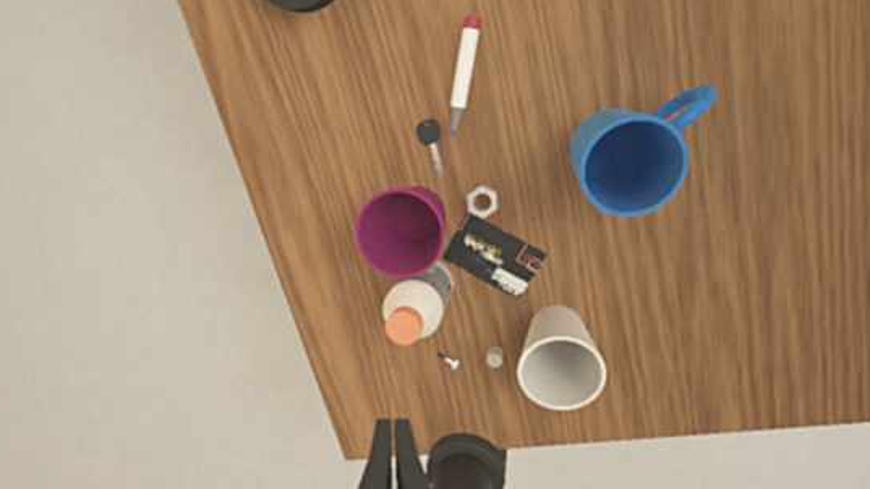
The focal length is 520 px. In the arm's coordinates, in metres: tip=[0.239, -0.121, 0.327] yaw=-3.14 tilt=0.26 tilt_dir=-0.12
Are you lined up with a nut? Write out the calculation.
Nut: pixel (478, 209)
Spot straight below the gripper: (481, 215)
Offset right in the picture ≈ -0.003 m
Offset up in the picture ≈ 0.004 m
Picture right, in the arm's axes = (cos(yaw), sin(yaw)) = (cos(-3.14), sin(-3.14)) = (-1.000, -0.002)
Picture up, in the arm's axes = (-sin(yaw), cos(yaw)) = (0.002, -1.000)
Move = offset right × picture right + offset up × picture up = -0.003 × (-1.000, -0.002) + 0.004 × (0.002, -1.000) = (0.003, -0.004) m
New position = tip + move = (0.239, -0.121) + (0.003, -0.004) = (0.242, -0.125) m
Length of the move = √(0.003² + (-0.004)²) = 0.005 m
Lined up (within 0.02 m)? 0.005 < 0.02, so yes
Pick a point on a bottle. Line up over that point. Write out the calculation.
Bottle: pixel (417, 305)
Spot straight below the gripper: (481, 215)
Offset right in the picture ≈ -0.043 m
Offset up in the picture ≈ -0.061 m
Picture right, in the arm's axes = (cos(yaw), sin(yaw)) = (cos(-3.14), sin(-3.14)) = (-1.000, -0.002)
Picture up, in the arm's axes = (-sin(yaw), cos(yaw)) = (0.002, -1.000)
Move = offset right × picture right + offset up × picture up = -0.043 × (-1.000, -0.002) + (-0.061) × (0.002, -1.000) = (0.043, 0.061) m
New position = tip + move = (0.239, -0.121) + (0.043, 0.061) = (0.282, -0.060) m
Length of the move = √(0.043² + 0.061²) = 0.075 m
Already lined up (within 0.02 m)? 0.075 ≥ 0.02, so no
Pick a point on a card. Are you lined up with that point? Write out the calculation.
Card: pixel (493, 255)
Spot straight below the gripper: (481, 215)
Offset right in the picture ≈ 0.013 m
Offset up in the picture ≈ -0.042 m
Picture right, in the arm's axes = (cos(yaw), sin(yaw)) = (cos(-3.14), sin(-3.14)) = (-1.000, -0.002)
Picture up, in the arm's axes = (-sin(yaw), cos(yaw)) = (0.002, -1.000)
Move = offset right × picture right + offset up × picture up = 0.013 × (-1.000, -0.002) + (-0.042) × (0.002, -1.000) = (-0.013, 0.042) m
New position = tip + move = (0.239, -0.121) + (-0.013, 0.042) = (0.226, -0.079) m
Length of the move = √((-0.013)² + 0.042²) = 0.044 m
Lined up (within 0.02 m)? 0.044 ≥ 0.02, so no
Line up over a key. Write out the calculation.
Key: pixel (431, 140)
Spot straight below the gripper: (481, 215)
Offset right in the picture ≈ -0.048 m
Offset up in the picture ≈ 0.066 m
Picture right, in the arm's axes = (cos(yaw), sin(yaw)) = (cos(-3.14), sin(-3.14)) = (-1.000, -0.002)
Picture up, in the arm's axes = (-sin(yaw), cos(yaw)) = (0.002, -1.000)
Move = offset right × picture right + offset up × picture up = -0.048 × (-1.000, -0.002) + 0.066 × (0.002, -1.000) = (0.048, -0.066) m
New position = tip + move = (0.239, -0.121) + (0.048, -0.066) = (0.287, -0.187) m
Length of the move = √(0.048² + (-0.066)²) = 0.082 m
Already lined up (within 0.02 m)? 0.082 ≥ 0.02, so no
